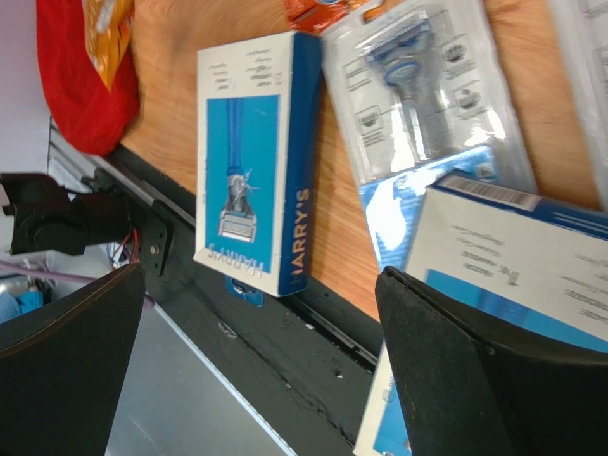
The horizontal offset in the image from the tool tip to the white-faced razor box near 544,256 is 4.7 inches right.
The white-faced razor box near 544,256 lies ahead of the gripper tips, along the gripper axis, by 0.6 inches.
